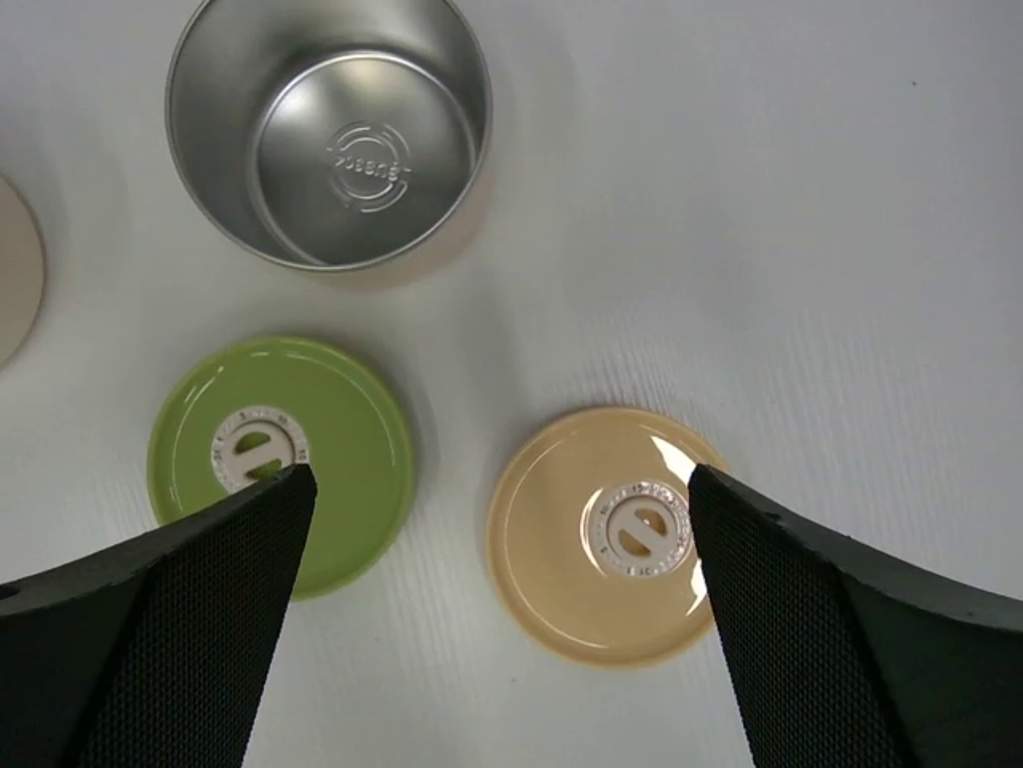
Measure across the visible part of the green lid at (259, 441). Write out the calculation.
True size ~ 11.3 cm
Edge pixels: (171, 394), (403, 520)
Size in pixels = sqrt((403 - 171)**2 + (520 - 394)**2) = 264 px
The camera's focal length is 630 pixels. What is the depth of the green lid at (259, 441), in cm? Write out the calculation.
Depth = focal length * true size / size in pixels = 630 * 11.3 / 264 = 27.0 cm
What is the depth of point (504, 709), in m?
0.28
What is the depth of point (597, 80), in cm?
28.1
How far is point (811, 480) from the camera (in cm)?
28.5
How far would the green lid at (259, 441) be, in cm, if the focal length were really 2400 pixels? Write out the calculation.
Depth = focal length * true size / size in pixels = 2400 * 11.3 / 264 = 102.7 cm
